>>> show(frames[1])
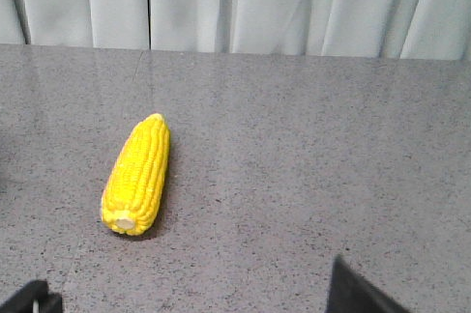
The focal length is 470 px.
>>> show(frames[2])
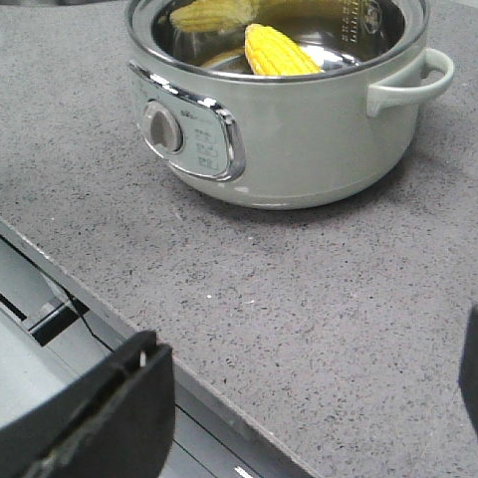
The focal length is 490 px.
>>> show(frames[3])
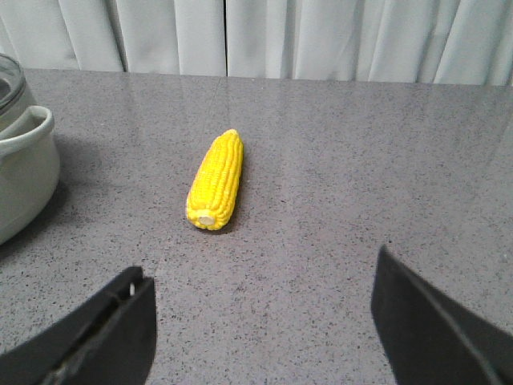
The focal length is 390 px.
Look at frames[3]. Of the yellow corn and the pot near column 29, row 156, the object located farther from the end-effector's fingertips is the pot.
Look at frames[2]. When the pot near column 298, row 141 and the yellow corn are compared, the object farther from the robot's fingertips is the yellow corn.
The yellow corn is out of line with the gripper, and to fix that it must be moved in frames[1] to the right.
